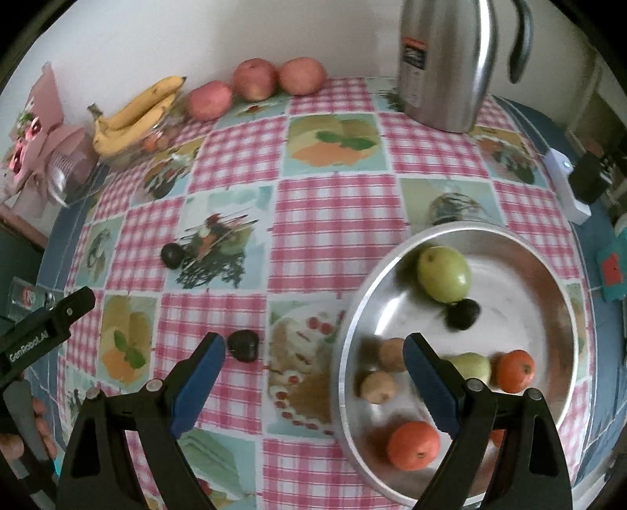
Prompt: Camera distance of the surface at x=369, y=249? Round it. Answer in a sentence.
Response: From where the picture was taken, the surface at x=369, y=249 is about 21 cm away.

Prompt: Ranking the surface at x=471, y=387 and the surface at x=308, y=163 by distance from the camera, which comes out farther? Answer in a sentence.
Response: Between the surface at x=471, y=387 and the surface at x=308, y=163, the one lying at greater depth is the surface at x=308, y=163.

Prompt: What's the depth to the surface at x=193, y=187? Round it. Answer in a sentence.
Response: In camera coordinates, the surface at x=193, y=187 has a depth of 27 cm.

